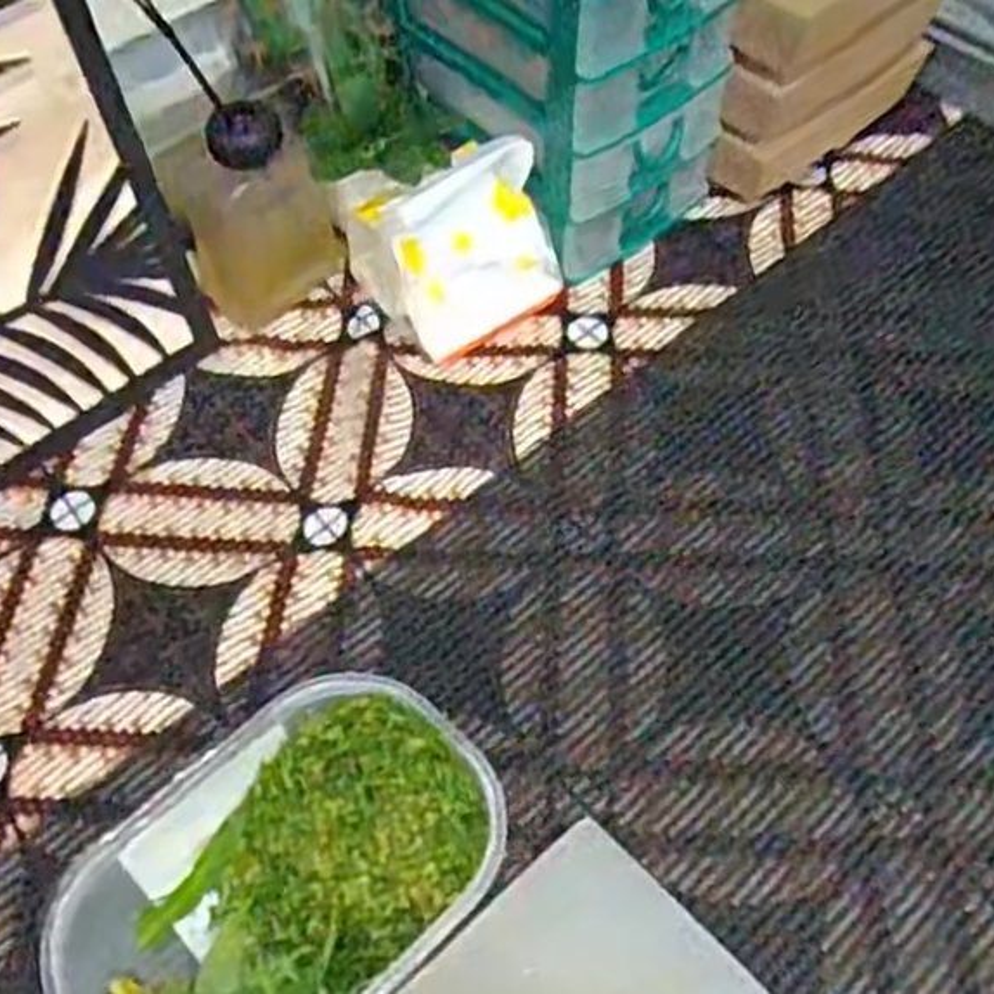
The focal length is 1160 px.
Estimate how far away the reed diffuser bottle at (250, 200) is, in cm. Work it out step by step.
Edges: (210, 113), (299, 302)
Physical size ≈ 13.0 cm
Apparent size = √((299 - 210)² + (302 - 113)²) = 209 px
Depth = focal length × physical size / apparent size = 1160 × 13.0 / 209 = 72.2 cm
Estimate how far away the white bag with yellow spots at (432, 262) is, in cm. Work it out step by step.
Edges: (353, 276), (545, 227)
Physical size ≈ 12.5 cm
Apparent size = √((545 - 353)² + (276 - 227)²) = 198 px
Depth = focal length × physical size / apparent size = 1160 × 12.5 / 198 = 73.2 cm
